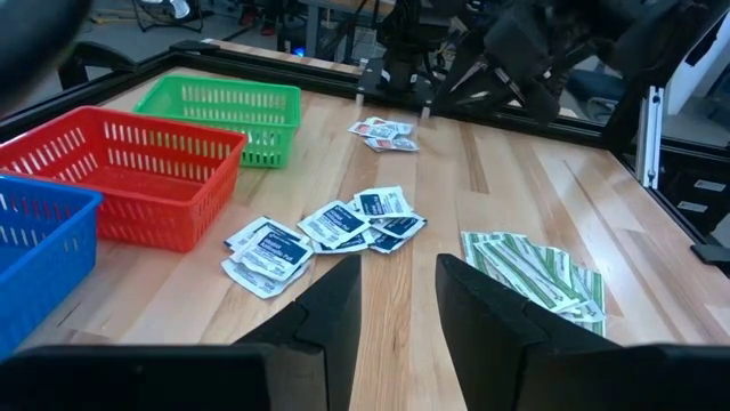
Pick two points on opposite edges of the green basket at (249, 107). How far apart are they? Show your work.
Actual size ≈ 15.0 cm
Opposite edges: (134, 110), (295, 129)
Size in the image = √((295 − 134)² + (129 − 110)²) = 162 px
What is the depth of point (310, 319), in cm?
6.7
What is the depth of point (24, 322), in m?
0.204
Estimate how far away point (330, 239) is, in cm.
31.6
